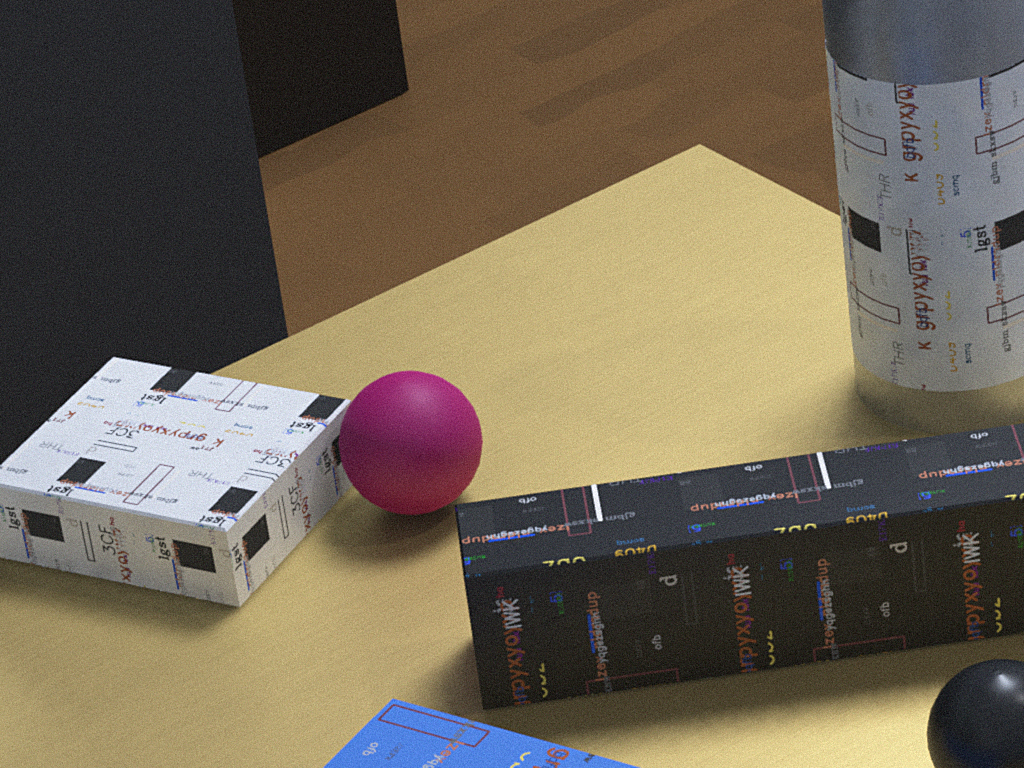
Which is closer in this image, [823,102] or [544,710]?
[544,710]

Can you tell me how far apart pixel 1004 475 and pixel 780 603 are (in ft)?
0.233

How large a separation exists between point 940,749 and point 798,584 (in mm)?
83

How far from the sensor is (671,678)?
3.919 ft

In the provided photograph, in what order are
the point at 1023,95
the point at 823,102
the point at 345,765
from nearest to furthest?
1. the point at 345,765
2. the point at 1023,95
3. the point at 823,102

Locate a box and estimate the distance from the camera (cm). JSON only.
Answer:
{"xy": [173, 480], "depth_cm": 126.4}

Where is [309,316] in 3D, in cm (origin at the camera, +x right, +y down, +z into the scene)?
(-12.8, -4.3, 272.5)

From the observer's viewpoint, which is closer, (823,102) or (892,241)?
(892,241)

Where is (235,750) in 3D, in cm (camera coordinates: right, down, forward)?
(-7.7, 10.2, 119.3)

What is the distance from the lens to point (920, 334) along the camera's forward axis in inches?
50.09

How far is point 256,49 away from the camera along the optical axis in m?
2.873

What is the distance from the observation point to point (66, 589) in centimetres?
127.2

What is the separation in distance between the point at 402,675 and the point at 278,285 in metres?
0.603

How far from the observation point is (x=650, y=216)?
4.666 ft

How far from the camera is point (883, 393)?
1294 millimetres

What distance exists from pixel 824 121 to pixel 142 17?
1210 millimetres

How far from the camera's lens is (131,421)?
1296 millimetres

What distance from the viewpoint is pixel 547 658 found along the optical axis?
3.896 ft
